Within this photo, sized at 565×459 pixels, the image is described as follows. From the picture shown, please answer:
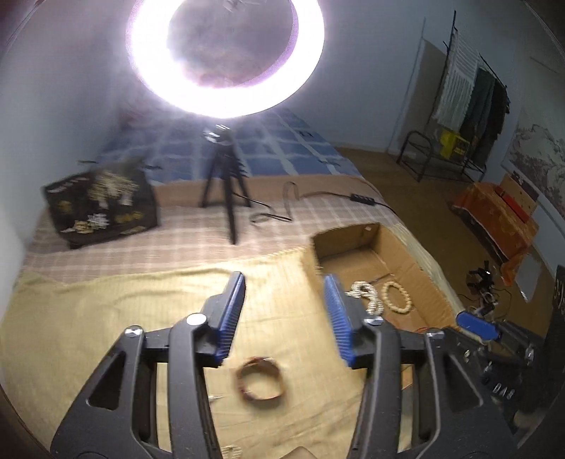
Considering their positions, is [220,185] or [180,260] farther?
[220,185]

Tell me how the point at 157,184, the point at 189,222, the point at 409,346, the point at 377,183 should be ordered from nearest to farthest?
the point at 409,346
the point at 189,222
the point at 157,184
the point at 377,183

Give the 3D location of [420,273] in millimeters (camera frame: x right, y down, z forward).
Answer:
(231, 86, 306)

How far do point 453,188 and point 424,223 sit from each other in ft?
3.573

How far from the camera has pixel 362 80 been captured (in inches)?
55.98

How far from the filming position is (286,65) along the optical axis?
0.255m

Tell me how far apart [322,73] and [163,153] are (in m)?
1.333

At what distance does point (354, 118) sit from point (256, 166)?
1.437m

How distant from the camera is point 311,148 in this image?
2.714 feet

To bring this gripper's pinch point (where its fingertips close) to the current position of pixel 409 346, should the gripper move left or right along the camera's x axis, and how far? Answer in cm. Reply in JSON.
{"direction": "right", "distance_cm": 4.6}

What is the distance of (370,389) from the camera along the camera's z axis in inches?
1.73

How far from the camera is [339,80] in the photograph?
140.1 centimetres

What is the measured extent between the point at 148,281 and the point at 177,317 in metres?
0.080

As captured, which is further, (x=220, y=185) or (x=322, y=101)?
(x=322, y=101)

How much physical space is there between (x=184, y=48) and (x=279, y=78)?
0.474ft

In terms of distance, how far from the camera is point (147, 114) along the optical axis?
0.789 m

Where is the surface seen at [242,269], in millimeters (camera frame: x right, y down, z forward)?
(-64, 74, 336)

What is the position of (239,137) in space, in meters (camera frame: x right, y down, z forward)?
(-0.174, -0.344, 0.817)

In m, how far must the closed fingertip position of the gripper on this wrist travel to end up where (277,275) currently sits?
0.217

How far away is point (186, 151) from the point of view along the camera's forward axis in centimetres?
65.9

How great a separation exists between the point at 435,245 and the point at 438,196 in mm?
716

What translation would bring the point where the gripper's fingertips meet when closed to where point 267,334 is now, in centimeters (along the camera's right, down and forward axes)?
(-2.1, 11.5, 13.4)

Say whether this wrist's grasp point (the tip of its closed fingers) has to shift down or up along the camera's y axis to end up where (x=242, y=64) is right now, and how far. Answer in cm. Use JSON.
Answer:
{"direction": "up", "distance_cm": 25.4}

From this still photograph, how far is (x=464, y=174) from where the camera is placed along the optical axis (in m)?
2.210

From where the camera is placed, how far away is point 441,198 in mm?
1434

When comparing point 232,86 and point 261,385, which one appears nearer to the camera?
point 261,385

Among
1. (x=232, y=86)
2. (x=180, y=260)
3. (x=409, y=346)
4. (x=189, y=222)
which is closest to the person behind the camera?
(x=409, y=346)
